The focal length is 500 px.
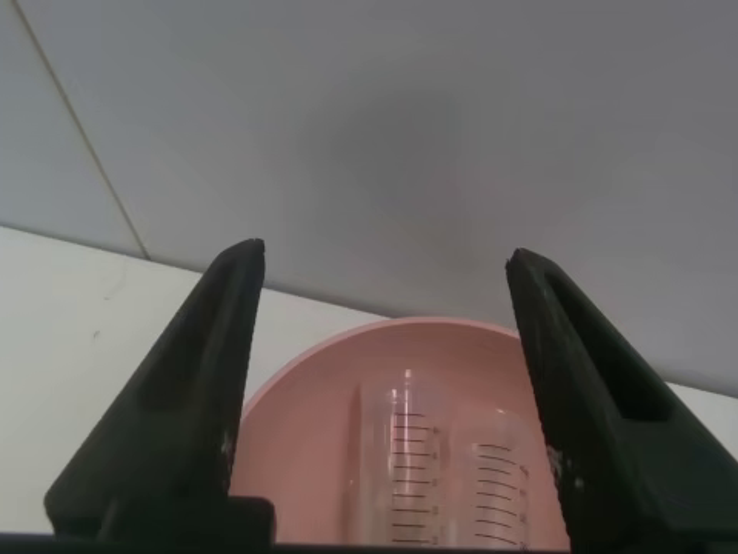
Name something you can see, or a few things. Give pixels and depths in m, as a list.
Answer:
- pink bowl (302, 403): 0.181 m

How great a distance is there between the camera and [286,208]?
243 millimetres

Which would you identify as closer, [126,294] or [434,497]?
[434,497]

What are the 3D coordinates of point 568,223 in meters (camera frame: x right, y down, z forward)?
(0.080, -0.021, 0.206)

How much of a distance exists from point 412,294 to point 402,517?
0.364 ft

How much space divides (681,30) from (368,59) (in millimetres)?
94

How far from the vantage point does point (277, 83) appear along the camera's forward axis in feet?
0.63

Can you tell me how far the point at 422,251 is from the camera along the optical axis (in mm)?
240

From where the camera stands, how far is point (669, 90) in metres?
0.16

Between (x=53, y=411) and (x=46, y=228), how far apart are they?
137 mm

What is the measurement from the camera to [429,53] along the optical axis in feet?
0.55

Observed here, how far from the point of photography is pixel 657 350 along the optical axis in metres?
0.25

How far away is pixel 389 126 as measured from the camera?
19.3cm

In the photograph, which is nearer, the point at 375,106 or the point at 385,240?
the point at 375,106

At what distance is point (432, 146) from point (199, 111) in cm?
10.2

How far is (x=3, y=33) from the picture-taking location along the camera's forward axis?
208 mm

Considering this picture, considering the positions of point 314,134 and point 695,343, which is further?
point 695,343

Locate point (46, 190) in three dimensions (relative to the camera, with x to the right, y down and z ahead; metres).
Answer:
(-0.192, -0.052, 0.287)
